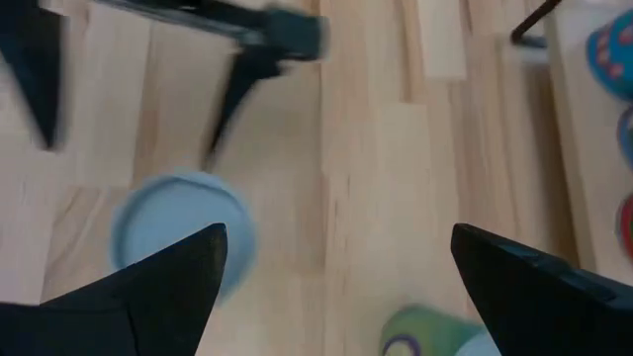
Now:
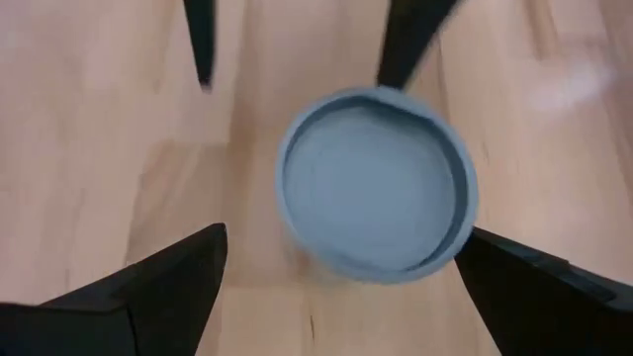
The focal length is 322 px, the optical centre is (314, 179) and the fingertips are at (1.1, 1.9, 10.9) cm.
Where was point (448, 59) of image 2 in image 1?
[327, 100]
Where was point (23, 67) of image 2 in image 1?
out of view
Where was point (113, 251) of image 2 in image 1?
[30, 285]
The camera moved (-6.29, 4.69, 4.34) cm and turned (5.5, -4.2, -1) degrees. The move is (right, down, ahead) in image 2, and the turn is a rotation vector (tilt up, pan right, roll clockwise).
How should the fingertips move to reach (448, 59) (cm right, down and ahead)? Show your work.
Same point in image 1: (327, 100)
Lens distortion: small
Corrected for the turn = (327, 100) rotated by (-5.5, 4.2, 1) degrees = (351, 132)
Parallax in x = 351 − 448 = -97 px
Pixels from centre = 351 − 314 = 37 px
Depth = (focal length × move right − pixels from centre × move ahead) ÷ parallax = (322 × (-6.29) − 37 × 4.34) ÷ (-97) = (-2025.38 − 160.58) ÷ (-97) = -2185.96 ÷ (-97) = 22.5 cm
Right of the camera = (x − centre x) × depth ÷ focal length = (448 − 314) × 22.5 ÷ 322 = 9.4 cm
Down from the camera = (y − centre y) × depth ÷ focal length = (59 − 179) × 22.5 ÷ 322 = -8.4 cm
From the fingertips = (right, down, depth) − fingertips = (9.4, -8.4, 22.5) − (1.1, 1.9, 10.9) = (8.3, -10.3, 11.6) cm
Between the fingers? no
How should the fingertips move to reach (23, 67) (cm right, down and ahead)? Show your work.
Same point in image 1: out of view, so can't triangulate
Estimated depth ≈ 19.1 cm
Right of the camera ≈ -17.5 cm
Down from the camera ≈ -6.7 cm
From the fingertips = (right, down, depth) − fingertips = (-17.5, -6.7, 19.1) − (1.1, 1.9, 10.9) = (-18.6, -8.6, 8.2) cm
Between the fingers? no
